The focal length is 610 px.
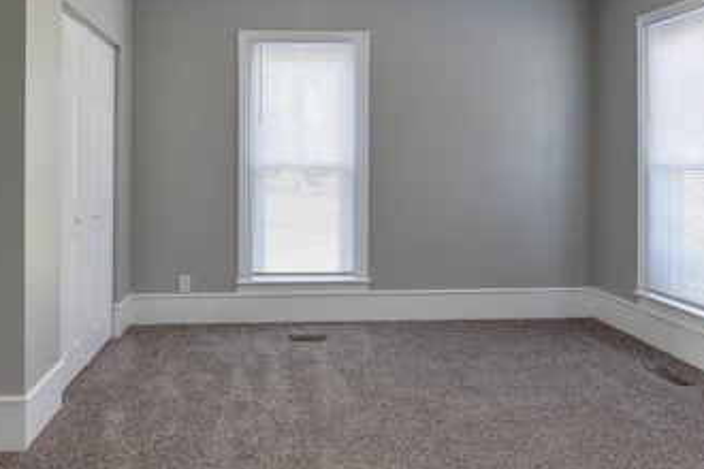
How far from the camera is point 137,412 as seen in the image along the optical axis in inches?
115

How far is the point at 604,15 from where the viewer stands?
15.2ft

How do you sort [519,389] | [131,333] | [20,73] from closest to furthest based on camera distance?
[20,73], [519,389], [131,333]

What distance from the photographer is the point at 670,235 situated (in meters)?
4.07

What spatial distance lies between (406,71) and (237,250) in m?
1.83

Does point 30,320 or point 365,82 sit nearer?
point 30,320

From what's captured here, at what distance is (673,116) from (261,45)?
276 cm

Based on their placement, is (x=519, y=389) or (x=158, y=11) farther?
(x=158, y=11)

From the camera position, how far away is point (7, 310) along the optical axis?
2.45 m

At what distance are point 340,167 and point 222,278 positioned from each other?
119cm

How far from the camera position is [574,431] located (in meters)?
2.93

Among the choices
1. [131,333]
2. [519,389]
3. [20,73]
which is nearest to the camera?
[20,73]

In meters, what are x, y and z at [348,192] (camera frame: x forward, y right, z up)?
(4.60, -0.05, 0.33)

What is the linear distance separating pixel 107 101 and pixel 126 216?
2.73 feet

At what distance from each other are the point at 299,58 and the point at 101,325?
7.59 feet

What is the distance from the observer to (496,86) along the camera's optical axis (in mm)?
4668

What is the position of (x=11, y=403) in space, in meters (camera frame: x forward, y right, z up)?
(2.49, -1.42, -0.70)

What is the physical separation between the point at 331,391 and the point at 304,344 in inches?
31.8

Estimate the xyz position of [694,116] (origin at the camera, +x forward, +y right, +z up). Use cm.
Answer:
(381, 200, 72)

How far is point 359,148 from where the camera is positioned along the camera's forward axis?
453 cm

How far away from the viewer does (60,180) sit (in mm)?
2911

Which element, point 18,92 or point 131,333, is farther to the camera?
point 131,333

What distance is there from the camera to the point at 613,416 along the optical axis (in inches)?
122
